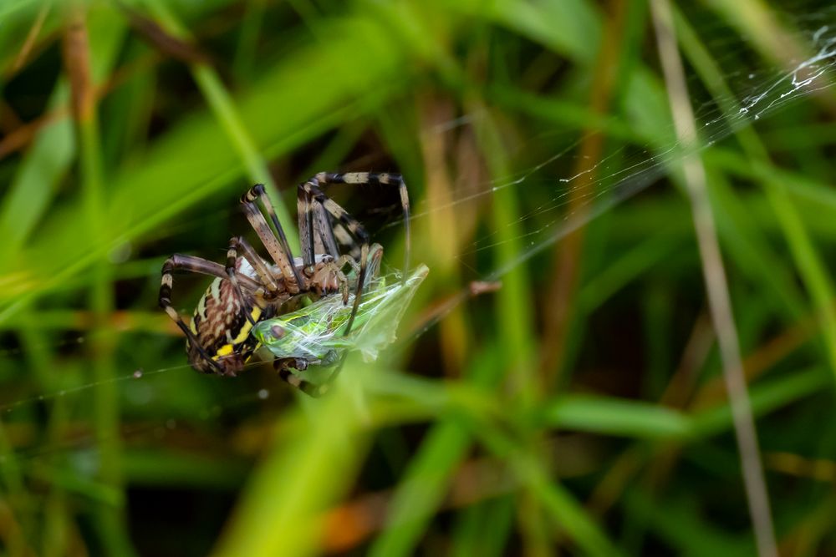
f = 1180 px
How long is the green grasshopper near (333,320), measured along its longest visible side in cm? About 1.6 centimeters
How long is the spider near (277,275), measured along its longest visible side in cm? About 2.6 centimeters
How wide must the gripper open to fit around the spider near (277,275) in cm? About 1.7 centimeters
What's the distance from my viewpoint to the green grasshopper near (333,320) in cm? About 10.6 centimeters
